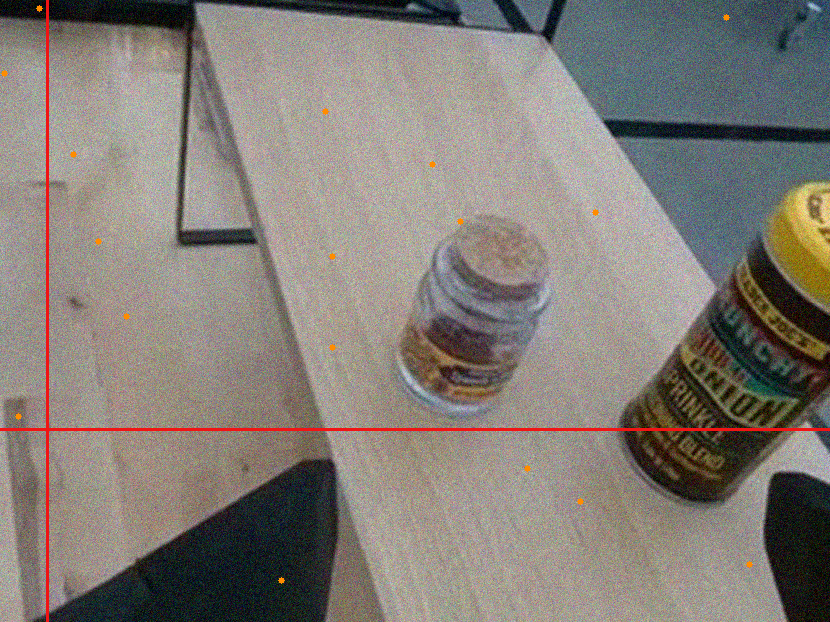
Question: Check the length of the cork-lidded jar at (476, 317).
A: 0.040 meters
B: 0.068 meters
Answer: B

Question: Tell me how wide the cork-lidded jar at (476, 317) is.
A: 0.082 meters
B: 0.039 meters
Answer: B

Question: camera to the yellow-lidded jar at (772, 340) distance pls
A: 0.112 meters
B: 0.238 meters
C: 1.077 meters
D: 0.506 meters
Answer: B

